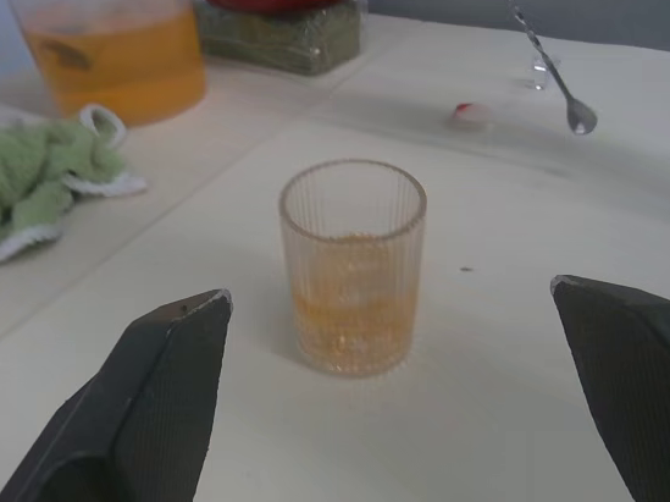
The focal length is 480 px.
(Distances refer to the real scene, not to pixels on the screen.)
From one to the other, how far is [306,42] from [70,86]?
25.0cm

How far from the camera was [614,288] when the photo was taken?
0.269ft

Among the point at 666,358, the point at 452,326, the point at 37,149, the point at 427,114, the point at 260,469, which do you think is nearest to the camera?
the point at 666,358

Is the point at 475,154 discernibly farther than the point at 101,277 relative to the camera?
Yes

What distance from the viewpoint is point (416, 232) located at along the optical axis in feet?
0.711

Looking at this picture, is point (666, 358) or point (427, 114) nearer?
point (666, 358)

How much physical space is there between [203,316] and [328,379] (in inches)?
6.83

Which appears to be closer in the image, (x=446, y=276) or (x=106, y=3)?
(x=446, y=276)

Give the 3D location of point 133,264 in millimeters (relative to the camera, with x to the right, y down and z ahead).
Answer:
(-137, 9, 331)

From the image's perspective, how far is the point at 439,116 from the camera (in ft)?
1.564

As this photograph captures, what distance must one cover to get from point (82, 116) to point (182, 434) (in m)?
0.448

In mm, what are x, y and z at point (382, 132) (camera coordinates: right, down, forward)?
(45, -113, 458)

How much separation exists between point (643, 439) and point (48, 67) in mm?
538

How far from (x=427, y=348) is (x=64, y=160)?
0.304 m

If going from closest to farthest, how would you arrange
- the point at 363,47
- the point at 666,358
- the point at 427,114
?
1. the point at 666,358
2. the point at 427,114
3. the point at 363,47

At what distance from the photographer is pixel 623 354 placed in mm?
76

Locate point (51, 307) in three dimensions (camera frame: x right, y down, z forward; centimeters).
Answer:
(-17.7, 3.5, 30.2)

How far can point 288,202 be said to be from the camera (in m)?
0.226

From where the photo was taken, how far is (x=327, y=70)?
59.2cm

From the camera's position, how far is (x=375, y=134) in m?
0.455

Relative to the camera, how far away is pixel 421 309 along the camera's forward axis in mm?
284

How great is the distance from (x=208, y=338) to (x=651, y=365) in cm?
7.3

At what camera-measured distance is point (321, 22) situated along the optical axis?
0.558 m
